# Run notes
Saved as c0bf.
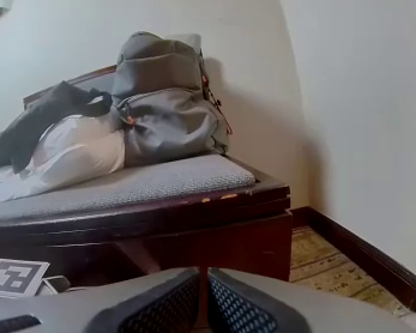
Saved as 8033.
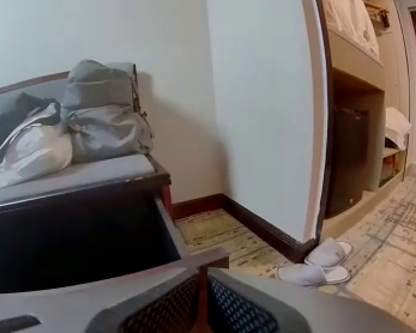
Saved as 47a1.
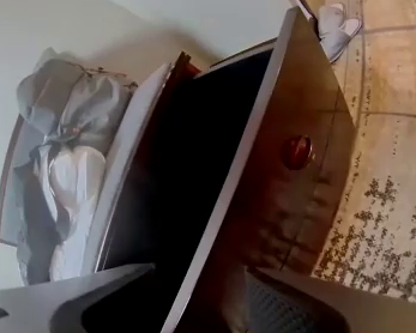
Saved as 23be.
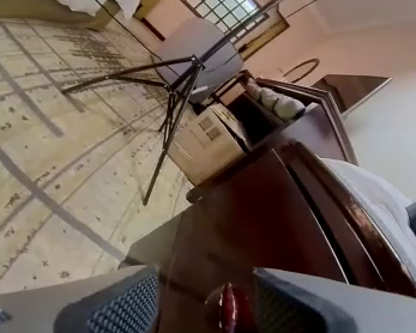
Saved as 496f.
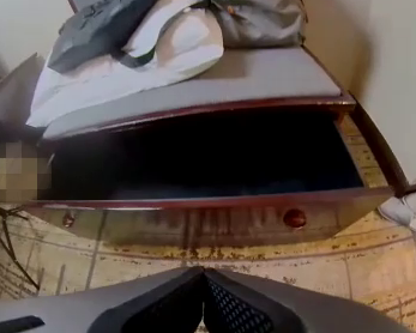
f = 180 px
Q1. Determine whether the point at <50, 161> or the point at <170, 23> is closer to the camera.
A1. Of the point at <170, 23> and the point at <50, 161>, the one nearer the lens is the point at <170, 23>.

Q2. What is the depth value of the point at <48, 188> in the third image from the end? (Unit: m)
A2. Looking through the camera, the point at <48, 188> in the third image from the end is about 0.409 m away.

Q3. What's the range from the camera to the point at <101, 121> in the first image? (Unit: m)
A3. The distance between the lens and the point at <101, 121> in the first image is 0.402 m.

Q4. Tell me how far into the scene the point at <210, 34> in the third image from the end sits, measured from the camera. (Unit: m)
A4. Seen from the camera, the point at <210, 34> in the third image from the end lies at a depth of 0.820 m.

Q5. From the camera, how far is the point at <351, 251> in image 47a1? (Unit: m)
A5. The point at <351, 251> in image 47a1 has a depth from the camera of 0.342 m.

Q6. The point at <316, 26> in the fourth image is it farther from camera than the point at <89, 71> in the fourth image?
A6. Yep.

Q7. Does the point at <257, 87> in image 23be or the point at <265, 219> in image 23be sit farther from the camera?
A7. In terms of distance to the camera, between the point at <257, 87> in image 23be and the point at <265, 219> in image 23be the larger belongs to the point at <257, 87> in image 23be.

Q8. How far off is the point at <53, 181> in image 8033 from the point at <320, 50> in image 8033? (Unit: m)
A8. The real-world distance between the point at <320, 50> in image 8033 and the point at <53, 181> in image 8033 is approximately 0.845 m.

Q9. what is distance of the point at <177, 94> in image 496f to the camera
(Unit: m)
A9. Along the camera's viewing axis, the point at <177, 94> in image 496f is 0.415 m out.

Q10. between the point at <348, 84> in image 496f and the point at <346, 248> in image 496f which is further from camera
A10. Seen from the camera, of the point at <348, 84> in image 496f and the point at <346, 248> in image 496f the further one is the point at <348, 84> in image 496f.

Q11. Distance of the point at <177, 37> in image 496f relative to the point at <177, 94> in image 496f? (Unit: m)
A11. The distance from the point at <177, 94> in image 496f to the point at <177, 37> in image 496f is 0.135 m.

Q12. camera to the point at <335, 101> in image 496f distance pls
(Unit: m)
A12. The camera is separated from the point at <335, 101> in image 496f by 0.336 m.

